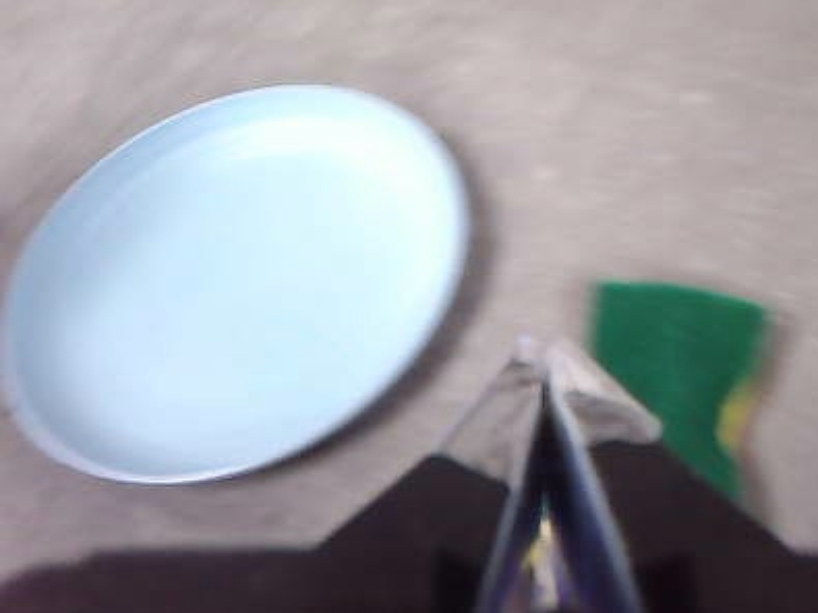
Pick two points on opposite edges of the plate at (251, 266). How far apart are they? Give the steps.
Physical size: about 20.4 cm
Opposite edges: (10, 408), (454, 162)
Size in the image = sqrt((454 - 10)^2 + (408 - 162)^2) = 508 px
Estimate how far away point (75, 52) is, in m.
0.552
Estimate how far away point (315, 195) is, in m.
0.452
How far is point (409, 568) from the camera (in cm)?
5.7
